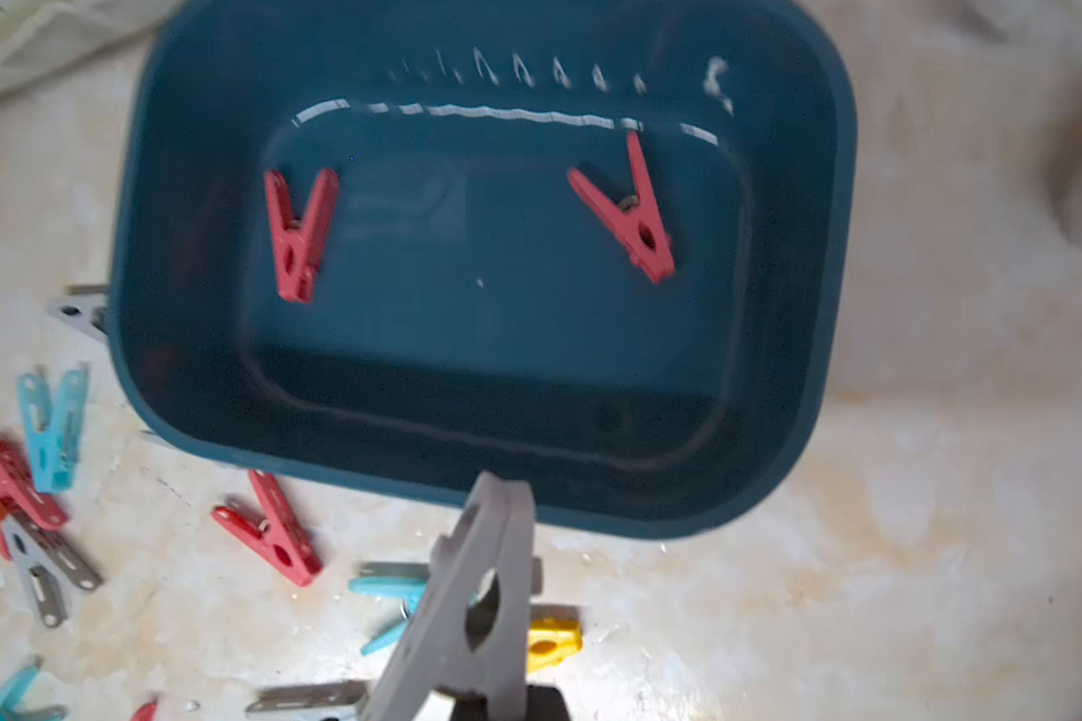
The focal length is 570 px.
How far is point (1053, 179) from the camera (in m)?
0.22
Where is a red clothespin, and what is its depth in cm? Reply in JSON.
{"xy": [630, 220], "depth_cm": 23.2}
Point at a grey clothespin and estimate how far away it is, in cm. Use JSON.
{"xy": [459, 650], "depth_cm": 8.7}
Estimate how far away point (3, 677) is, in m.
0.29
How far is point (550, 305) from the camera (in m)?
0.25
